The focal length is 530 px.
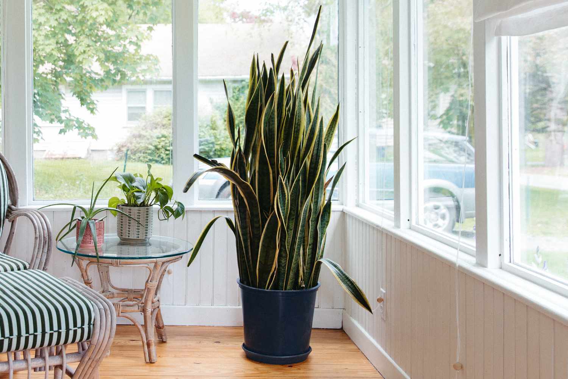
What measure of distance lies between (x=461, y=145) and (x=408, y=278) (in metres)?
0.61

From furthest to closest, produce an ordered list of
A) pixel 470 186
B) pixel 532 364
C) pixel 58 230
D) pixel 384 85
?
pixel 58 230
pixel 384 85
pixel 470 186
pixel 532 364

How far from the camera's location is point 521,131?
1.55m

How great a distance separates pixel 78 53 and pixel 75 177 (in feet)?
2.53

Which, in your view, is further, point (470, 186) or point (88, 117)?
point (88, 117)

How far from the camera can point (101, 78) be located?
3.28m

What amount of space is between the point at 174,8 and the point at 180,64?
0.34 m

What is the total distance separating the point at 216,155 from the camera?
3.34m

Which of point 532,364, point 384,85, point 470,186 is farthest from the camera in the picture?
point 384,85

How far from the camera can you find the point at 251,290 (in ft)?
8.52

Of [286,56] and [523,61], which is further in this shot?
[286,56]

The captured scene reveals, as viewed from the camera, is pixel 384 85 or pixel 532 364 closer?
pixel 532 364

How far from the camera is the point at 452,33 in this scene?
197 centimetres

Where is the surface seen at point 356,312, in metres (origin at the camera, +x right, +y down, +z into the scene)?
(0.41, 0.70, 3.00)

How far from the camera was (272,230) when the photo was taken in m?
2.48

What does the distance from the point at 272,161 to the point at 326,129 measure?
1.07 ft

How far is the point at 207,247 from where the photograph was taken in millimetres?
3248

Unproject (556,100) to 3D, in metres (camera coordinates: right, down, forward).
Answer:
(0.71, -0.23, 1.37)

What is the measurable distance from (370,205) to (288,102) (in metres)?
0.82

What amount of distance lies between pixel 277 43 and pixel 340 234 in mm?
1266

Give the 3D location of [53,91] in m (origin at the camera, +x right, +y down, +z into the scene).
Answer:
(-1.43, -0.61, 3.27)

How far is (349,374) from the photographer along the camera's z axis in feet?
8.22

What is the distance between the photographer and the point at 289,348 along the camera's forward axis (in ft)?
8.54
